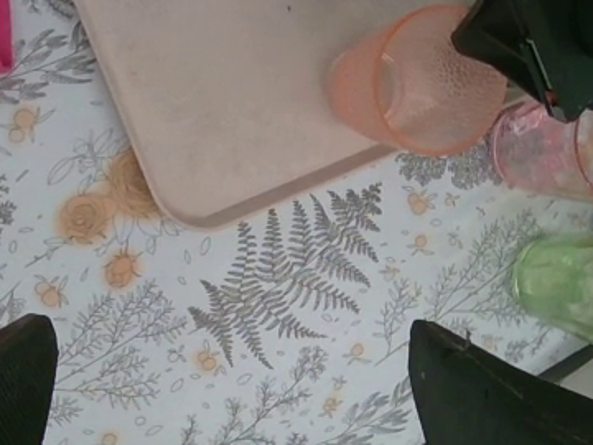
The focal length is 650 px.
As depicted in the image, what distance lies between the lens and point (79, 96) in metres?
0.377

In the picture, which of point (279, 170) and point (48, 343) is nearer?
point (48, 343)

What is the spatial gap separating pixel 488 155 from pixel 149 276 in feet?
0.853

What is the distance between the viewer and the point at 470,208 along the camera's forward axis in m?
0.484

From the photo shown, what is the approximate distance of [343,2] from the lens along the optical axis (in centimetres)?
43.6

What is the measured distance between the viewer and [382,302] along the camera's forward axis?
0.460 m

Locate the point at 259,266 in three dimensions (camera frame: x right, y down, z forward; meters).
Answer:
(-0.025, 0.029, 0.424)

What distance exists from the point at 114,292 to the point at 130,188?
0.213 feet

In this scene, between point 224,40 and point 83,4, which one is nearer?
point 83,4

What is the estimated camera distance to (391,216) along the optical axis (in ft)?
1.506

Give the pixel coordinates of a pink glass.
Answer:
(585, 142)

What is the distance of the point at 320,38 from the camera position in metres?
0.430

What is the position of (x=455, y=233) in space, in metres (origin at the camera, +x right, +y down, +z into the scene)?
(0.113, 0.008, 0.480)

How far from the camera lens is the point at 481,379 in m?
0.106

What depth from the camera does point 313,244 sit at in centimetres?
43.8

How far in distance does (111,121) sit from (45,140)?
4.1 cm

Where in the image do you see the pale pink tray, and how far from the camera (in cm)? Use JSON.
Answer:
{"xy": [198, 18], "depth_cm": 39.9}

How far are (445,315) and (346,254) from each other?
0.303 feet

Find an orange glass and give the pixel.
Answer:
(424,78)

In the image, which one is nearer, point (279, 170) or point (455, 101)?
point (455, 101)
